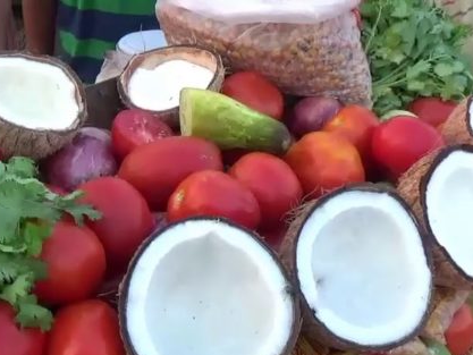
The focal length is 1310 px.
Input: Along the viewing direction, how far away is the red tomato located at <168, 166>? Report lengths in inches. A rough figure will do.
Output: 36 in
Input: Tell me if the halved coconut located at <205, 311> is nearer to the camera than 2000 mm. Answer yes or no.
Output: Yes
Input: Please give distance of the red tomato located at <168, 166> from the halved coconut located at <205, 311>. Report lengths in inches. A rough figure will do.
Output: 4 in
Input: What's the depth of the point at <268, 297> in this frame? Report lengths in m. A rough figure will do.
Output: 0.86 m
